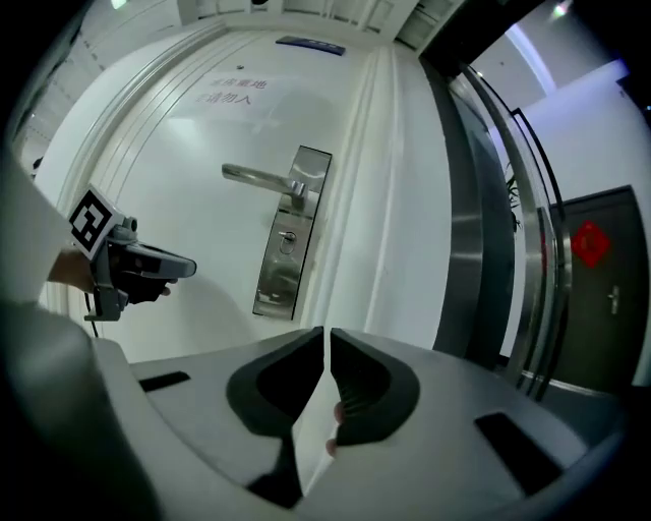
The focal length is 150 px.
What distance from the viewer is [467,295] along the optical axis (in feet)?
0.846

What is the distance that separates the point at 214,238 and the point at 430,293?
448mm

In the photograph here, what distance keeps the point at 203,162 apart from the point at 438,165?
0.568m

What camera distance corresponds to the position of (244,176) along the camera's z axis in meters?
0.191

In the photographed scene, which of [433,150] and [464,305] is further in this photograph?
[433,150]

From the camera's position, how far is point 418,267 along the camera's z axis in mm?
291

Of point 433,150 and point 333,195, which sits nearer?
point 333,195

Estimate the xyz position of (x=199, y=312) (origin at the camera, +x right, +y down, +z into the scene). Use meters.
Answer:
(-0.230, 0.102, 0.223)

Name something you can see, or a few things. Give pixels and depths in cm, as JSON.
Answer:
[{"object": "plate", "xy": [290, 228], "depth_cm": 25.5}]

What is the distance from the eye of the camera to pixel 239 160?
9.97 inches

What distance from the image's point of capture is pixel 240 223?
25.0 centimetres

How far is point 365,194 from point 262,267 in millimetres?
216

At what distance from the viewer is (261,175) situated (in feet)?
0.633

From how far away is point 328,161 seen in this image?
0.928 ft

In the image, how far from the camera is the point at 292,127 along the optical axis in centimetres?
27.9

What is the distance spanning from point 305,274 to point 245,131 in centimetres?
33.2

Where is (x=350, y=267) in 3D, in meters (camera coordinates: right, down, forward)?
(0.038, 0.016, 0.240)

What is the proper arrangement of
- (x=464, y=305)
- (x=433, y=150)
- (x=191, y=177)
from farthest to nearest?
(x=433, y=150)
(x=464, y=305)
(x=191, y=177)
